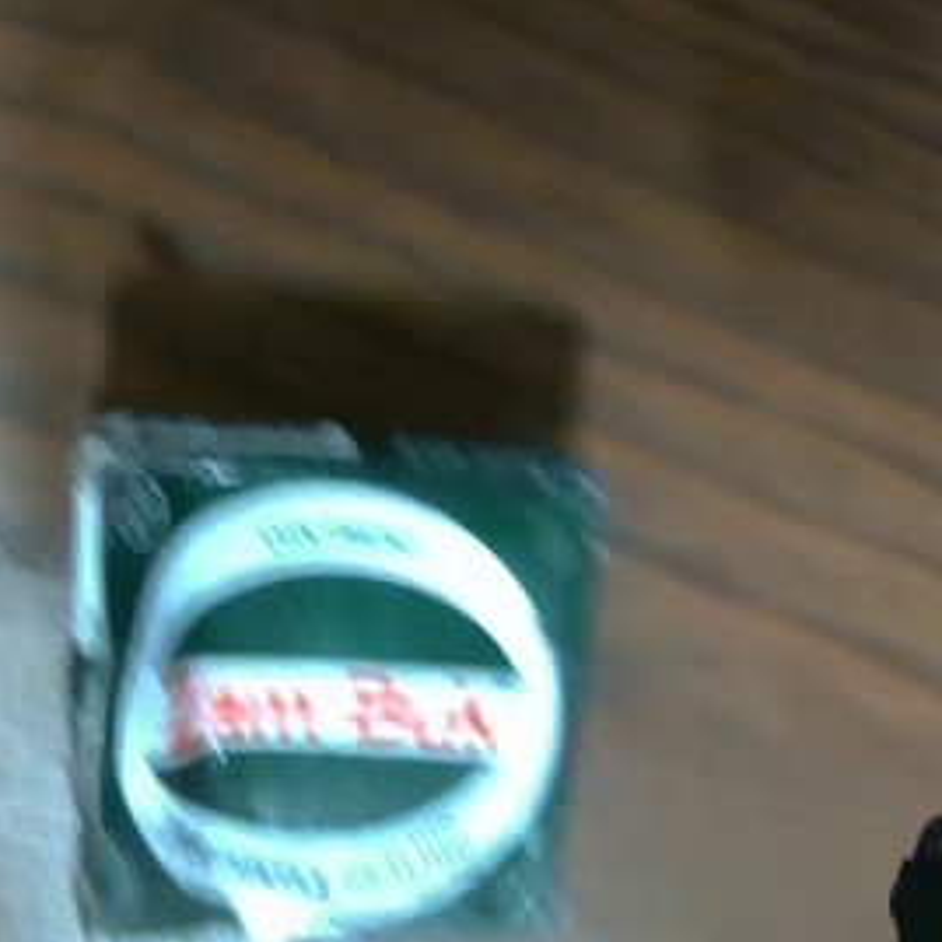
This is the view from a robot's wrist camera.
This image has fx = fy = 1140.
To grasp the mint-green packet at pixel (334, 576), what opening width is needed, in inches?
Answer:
about 2.4 in
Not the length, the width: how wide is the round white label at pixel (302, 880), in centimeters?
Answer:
about 5.3 cm
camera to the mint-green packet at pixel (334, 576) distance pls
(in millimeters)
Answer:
about 133 mm
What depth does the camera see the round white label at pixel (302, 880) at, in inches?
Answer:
about 5.4 in
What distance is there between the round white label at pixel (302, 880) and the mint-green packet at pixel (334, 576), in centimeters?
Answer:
about 3.8 cm
